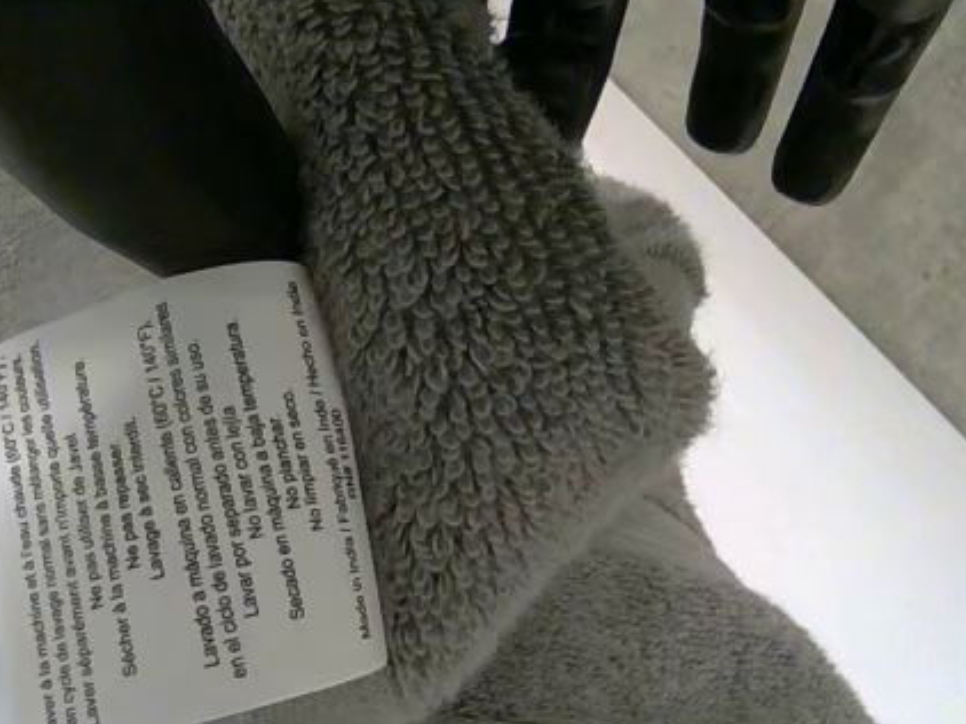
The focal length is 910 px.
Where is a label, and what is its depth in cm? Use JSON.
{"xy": [175, 505], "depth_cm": 9.9}
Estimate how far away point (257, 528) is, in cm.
9.7
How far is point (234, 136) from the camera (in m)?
0.088
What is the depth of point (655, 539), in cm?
23.2
